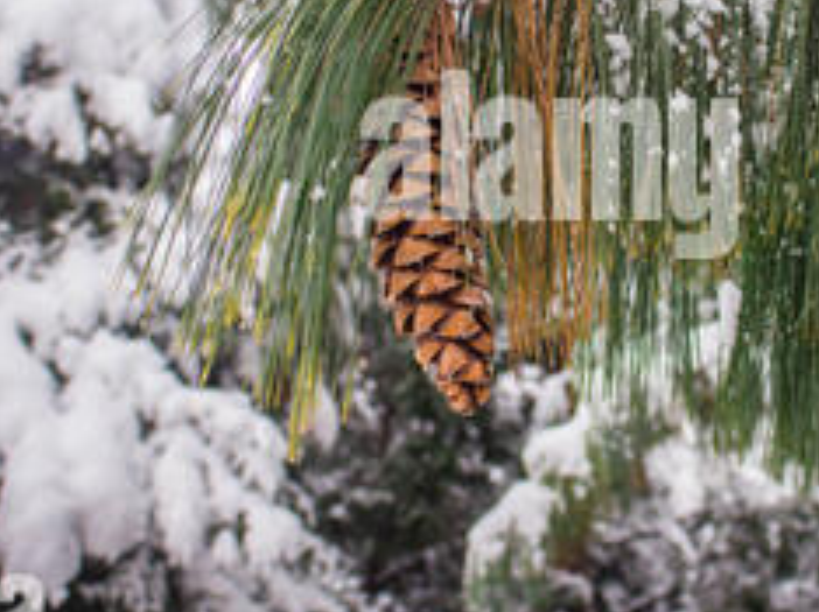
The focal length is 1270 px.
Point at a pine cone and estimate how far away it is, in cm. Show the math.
Pixel: (435, 250)
Edge pixels: (435, 19), (456, 410)
Size in pixels = √((456 - 435)² + (410 - 19)²) = 392 px
Real size ≈ 17.5 cm
Distance = focal length × real size / size in pixels = 1270 × 17.5 / 392 = 56.7 cm
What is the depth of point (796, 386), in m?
0.832
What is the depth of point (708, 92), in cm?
62.4
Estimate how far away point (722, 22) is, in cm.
63.2
